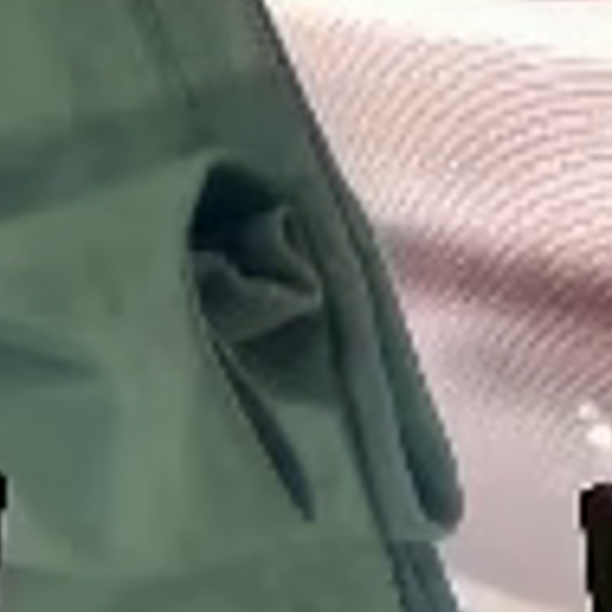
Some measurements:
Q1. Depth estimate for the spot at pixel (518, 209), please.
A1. 22.7 cm.

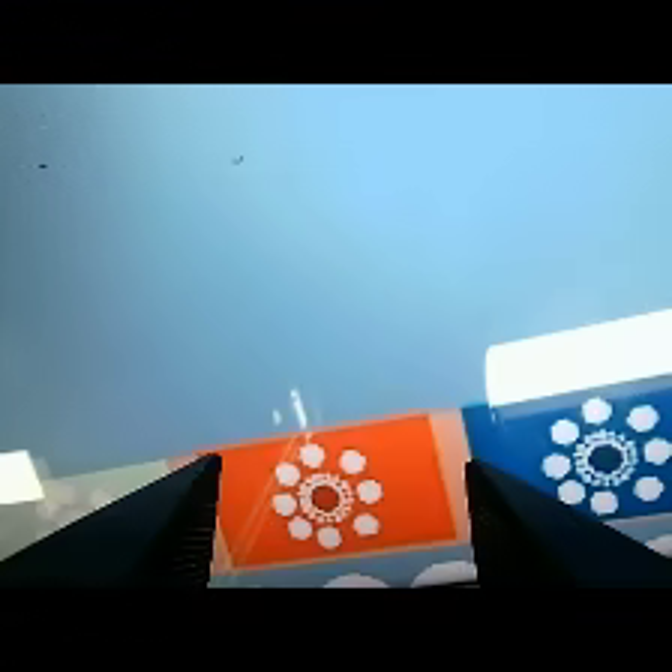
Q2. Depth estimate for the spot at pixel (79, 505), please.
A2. 41.7 cm.

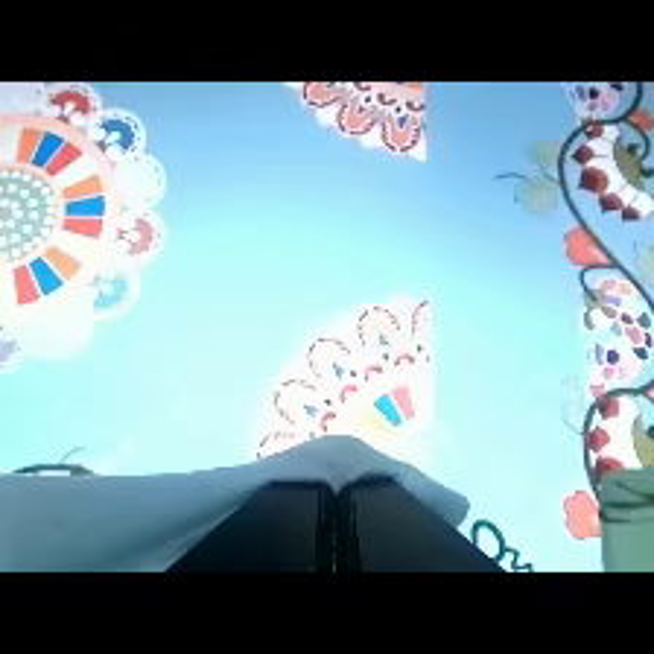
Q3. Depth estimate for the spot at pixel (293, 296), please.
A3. 65.6 cm.

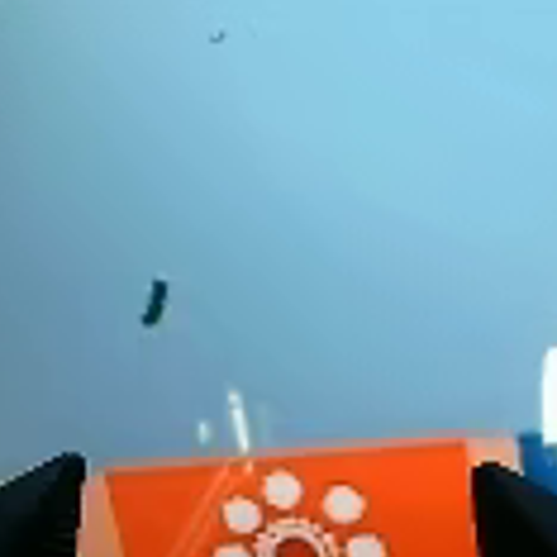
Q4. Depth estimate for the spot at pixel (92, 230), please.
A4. 37.6 cm.

